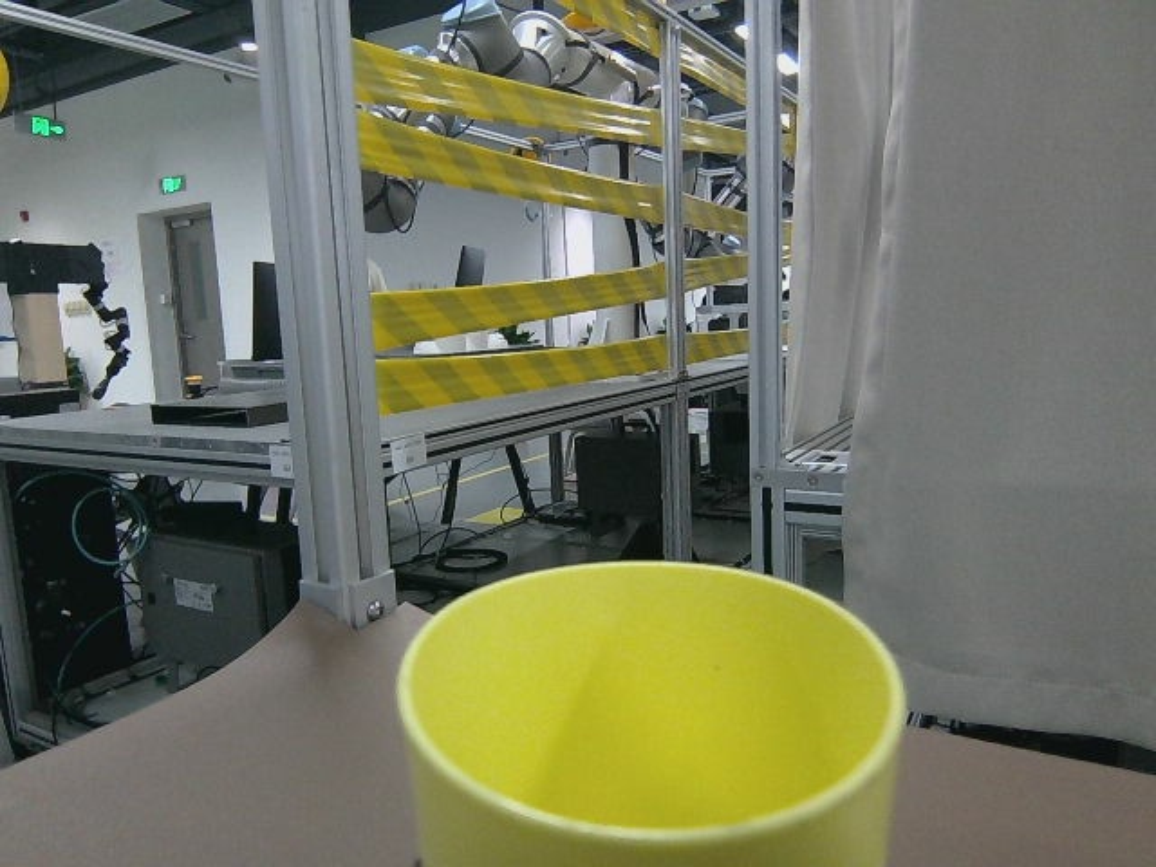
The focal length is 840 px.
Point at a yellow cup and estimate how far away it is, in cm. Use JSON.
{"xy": [607, 714], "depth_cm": 16.2}
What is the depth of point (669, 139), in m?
2.070
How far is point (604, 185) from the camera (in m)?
1.918
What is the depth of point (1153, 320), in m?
0.733
